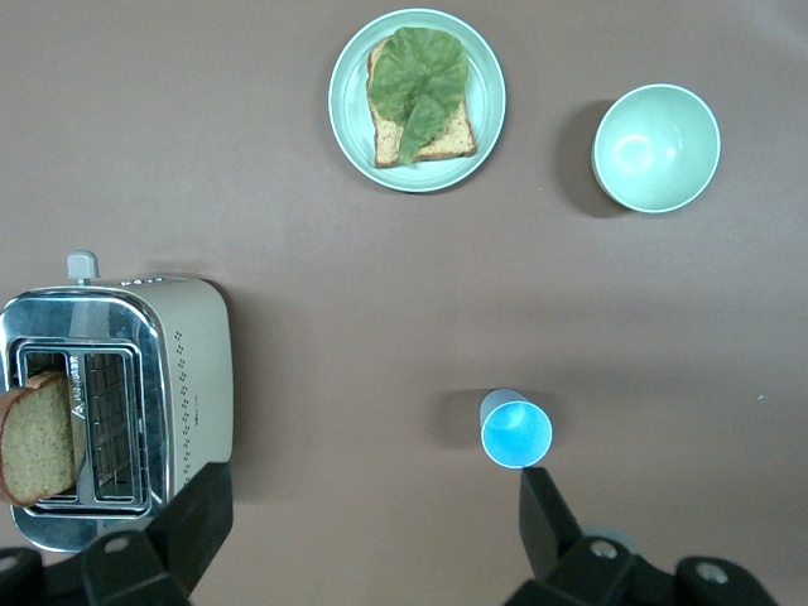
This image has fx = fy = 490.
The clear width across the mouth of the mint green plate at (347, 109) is 18.7cm.
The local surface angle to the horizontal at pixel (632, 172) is 7 deg.
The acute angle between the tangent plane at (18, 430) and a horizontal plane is 84 deg.
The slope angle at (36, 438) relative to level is 70 deg.
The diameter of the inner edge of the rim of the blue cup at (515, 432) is 6.6cm.
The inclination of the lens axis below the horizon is 83 deg.
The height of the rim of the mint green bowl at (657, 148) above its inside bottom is 3.7cm.
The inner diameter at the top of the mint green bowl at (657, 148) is 12.3cm.
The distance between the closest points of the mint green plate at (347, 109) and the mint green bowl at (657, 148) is 10.0cm.
